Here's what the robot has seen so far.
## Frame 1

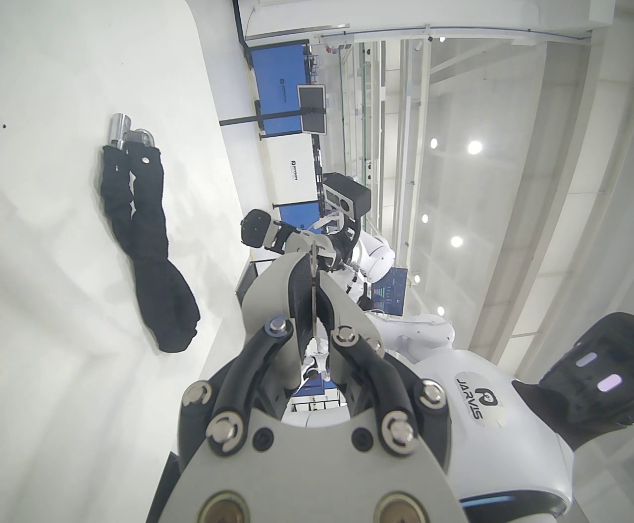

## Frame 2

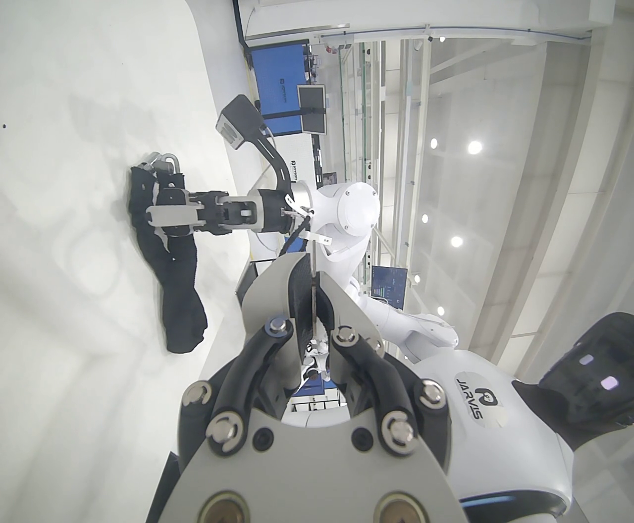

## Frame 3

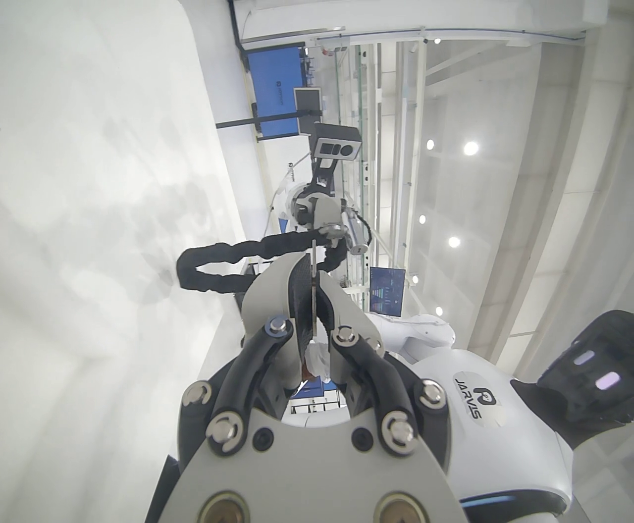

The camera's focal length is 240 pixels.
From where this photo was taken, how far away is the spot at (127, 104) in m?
0.28
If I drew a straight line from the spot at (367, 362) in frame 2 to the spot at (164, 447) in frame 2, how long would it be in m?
0.34
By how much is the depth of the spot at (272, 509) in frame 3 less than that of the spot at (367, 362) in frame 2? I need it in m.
0.03
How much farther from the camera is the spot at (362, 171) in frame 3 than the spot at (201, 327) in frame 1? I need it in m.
4.83
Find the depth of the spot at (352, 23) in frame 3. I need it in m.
3.09
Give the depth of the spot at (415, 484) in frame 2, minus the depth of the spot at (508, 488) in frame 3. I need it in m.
-0.23
